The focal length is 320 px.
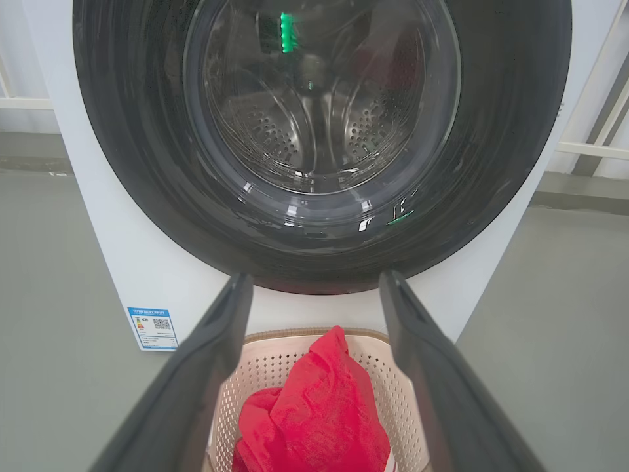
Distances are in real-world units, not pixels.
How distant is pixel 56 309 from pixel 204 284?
0.427 m

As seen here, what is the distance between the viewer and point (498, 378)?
0.611 m

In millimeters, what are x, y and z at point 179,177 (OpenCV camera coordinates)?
(-159, -69, 375)

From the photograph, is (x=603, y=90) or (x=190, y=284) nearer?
(x=190, y=284)

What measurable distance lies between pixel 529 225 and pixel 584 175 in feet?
2.093

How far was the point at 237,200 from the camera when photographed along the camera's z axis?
41.0 cm

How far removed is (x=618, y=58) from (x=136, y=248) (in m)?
1.682

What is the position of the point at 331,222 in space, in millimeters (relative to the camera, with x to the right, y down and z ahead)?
(24, -18, 429)

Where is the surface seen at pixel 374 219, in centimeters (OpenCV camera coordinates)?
(7.8, -2.2, 41.8)

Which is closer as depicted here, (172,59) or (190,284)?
(172,59)

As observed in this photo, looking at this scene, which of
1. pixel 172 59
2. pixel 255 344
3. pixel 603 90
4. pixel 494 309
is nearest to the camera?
pixel 172 59

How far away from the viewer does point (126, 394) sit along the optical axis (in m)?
0.532

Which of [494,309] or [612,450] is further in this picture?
[494,309]

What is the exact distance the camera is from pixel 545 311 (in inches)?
30.56

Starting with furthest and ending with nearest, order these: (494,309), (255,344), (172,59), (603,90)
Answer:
(603,90), (494,309), (255,344), (172,59)

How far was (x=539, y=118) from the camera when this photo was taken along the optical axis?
315mm

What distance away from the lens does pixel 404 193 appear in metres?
0.406

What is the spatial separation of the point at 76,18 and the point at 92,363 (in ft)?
1.827

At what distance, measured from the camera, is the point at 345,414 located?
0.398 meters

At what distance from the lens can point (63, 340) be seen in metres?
0.608

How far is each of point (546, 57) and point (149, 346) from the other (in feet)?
2.273

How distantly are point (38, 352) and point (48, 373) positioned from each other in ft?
0.199

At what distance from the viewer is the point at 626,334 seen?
28.63 inches
